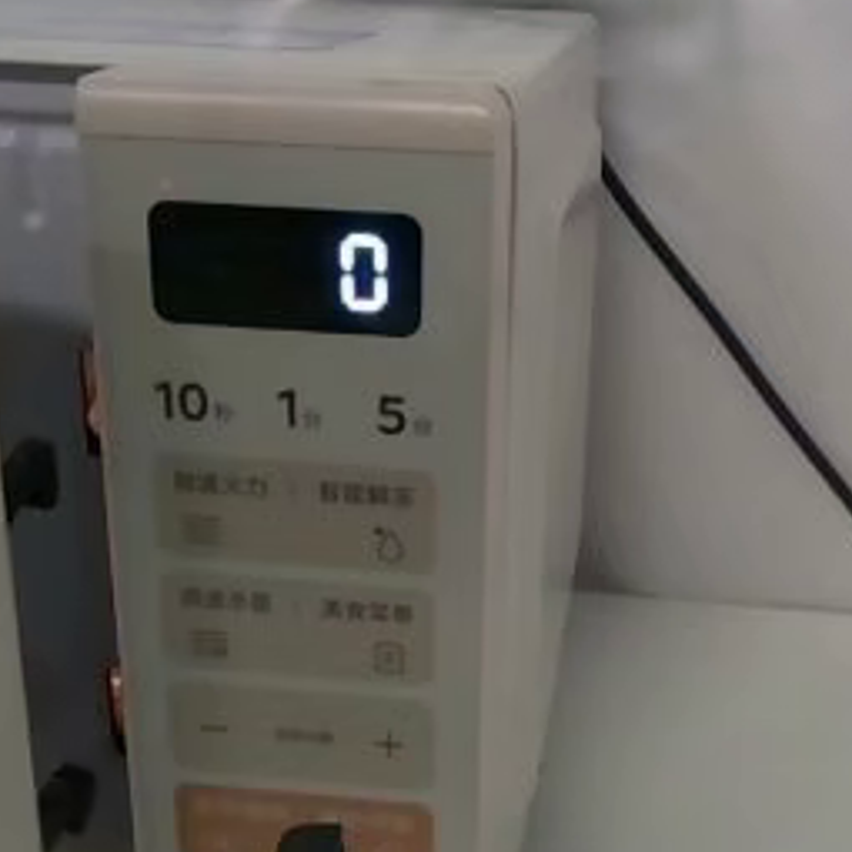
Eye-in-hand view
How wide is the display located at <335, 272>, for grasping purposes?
2.3cm

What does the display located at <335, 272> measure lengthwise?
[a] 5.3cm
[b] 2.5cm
a

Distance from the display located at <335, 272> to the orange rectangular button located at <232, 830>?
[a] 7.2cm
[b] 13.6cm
b

